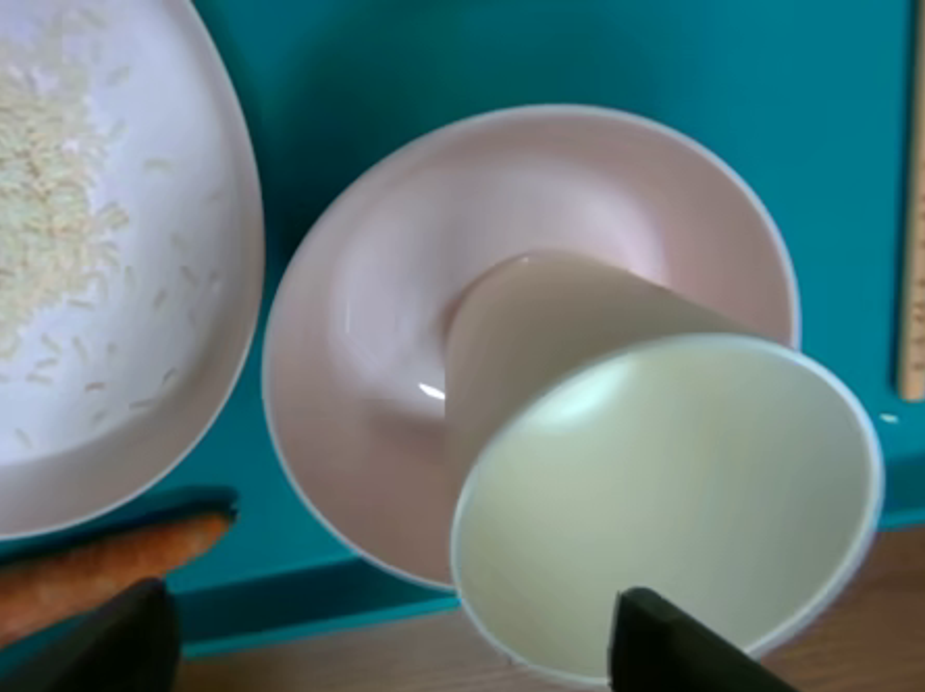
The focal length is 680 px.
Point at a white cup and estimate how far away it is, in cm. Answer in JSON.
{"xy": [666, 447], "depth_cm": 16.4}
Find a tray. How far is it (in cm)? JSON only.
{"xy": [772, 75], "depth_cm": 16.8}
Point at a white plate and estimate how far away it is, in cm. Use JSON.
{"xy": [32, 445], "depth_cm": 20.3}
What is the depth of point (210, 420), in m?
0.18
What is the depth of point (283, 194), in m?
0.18
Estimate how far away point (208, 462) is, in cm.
21.1
